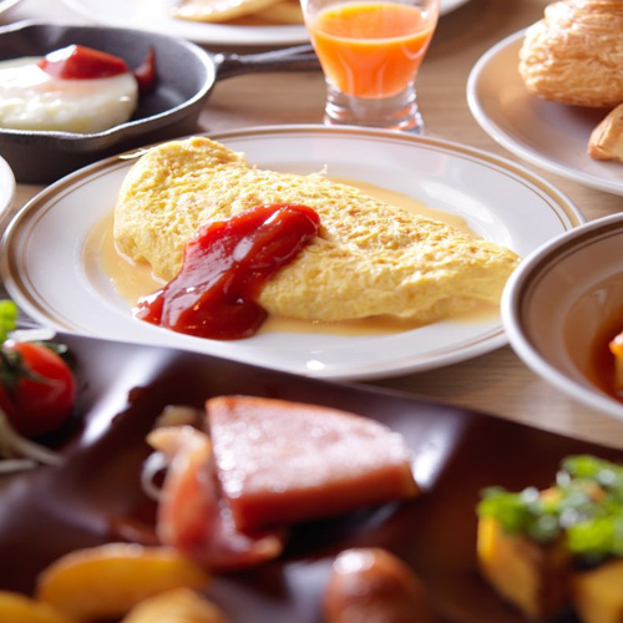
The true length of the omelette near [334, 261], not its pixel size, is 15.8 cm.
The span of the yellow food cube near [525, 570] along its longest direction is 3.2 cm.
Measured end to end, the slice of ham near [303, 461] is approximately 6.0 cm.
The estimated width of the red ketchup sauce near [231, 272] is 4.1 cm.
